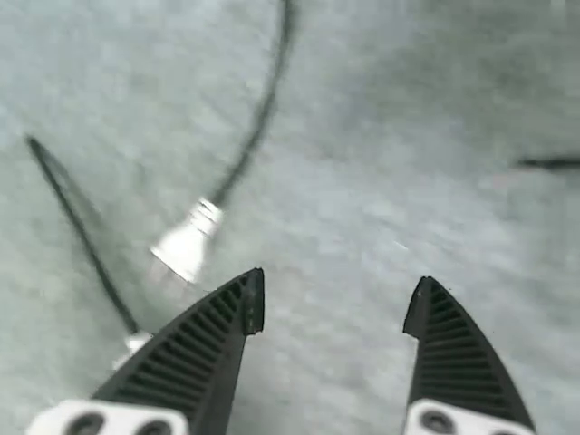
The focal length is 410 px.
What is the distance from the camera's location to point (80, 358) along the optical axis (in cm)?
25.9

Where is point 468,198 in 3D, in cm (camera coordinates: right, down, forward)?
(7.1, -0.8, 17.2)

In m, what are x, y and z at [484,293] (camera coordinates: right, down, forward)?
(0.079, 0.032, 0.175)

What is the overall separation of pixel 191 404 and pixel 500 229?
0.464 ft

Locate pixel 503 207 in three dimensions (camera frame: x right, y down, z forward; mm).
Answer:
(84, -4, 168)

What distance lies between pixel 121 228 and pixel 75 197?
3.6 cm

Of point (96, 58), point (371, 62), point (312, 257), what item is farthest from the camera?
point (96, 58)

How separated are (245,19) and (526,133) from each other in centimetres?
13.3

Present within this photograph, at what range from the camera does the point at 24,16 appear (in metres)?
0.234

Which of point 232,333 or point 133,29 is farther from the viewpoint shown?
point 133,29

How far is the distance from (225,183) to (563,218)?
15.0 centimetres

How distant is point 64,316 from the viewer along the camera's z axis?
258 millimetres

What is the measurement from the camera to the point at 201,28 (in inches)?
7.88

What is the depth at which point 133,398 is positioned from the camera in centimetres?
7.8

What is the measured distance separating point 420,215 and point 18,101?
24.1cm

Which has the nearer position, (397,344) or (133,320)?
(397,344)

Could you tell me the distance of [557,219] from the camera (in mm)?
162

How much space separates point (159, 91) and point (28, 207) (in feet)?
0.395

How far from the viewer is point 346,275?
0.194 meters

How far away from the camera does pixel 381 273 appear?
7.42 inches

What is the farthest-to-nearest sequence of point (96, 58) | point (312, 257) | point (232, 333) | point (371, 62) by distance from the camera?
1. point (96, 58)
2. point (312, 257)
3. point (371, 62)
4. point (232, 333)

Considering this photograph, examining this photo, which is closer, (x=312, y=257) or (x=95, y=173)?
(x=312, y=257)

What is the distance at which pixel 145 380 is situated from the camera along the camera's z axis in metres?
0.082
